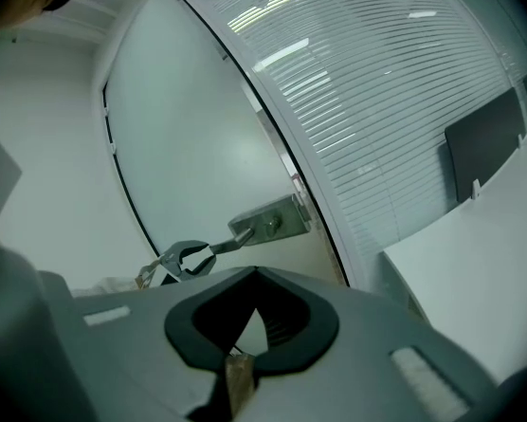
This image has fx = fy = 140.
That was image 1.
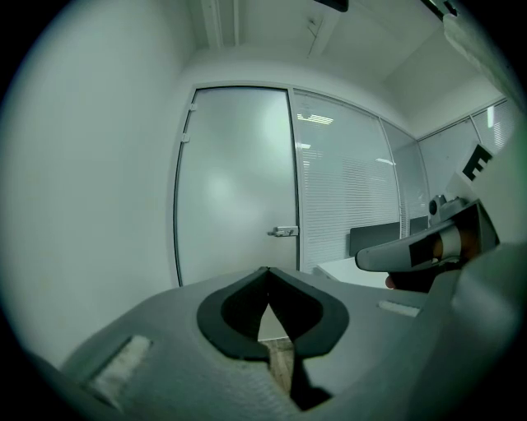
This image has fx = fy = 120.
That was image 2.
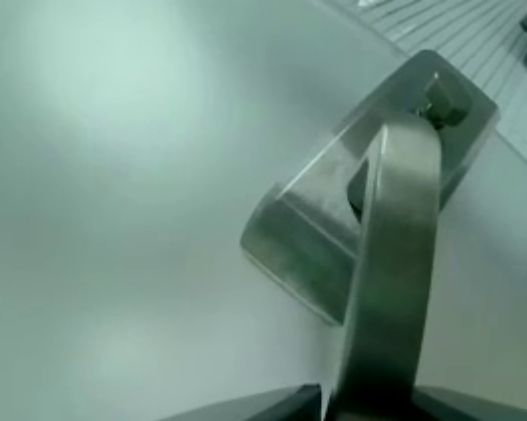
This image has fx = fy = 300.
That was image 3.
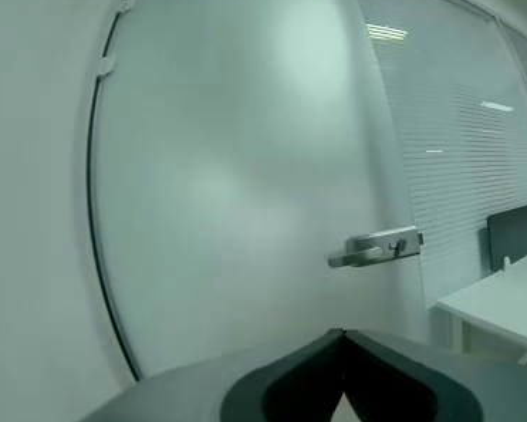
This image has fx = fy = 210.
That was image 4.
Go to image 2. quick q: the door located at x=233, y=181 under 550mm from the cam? no
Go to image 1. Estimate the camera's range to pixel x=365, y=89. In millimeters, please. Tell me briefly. 244mm.
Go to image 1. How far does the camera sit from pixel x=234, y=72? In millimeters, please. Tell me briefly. 312mm.
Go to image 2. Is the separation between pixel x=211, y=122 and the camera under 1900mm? yes
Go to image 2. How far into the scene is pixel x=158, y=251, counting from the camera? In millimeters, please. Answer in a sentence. The camera is 649mm from pixel x=158, y=251.
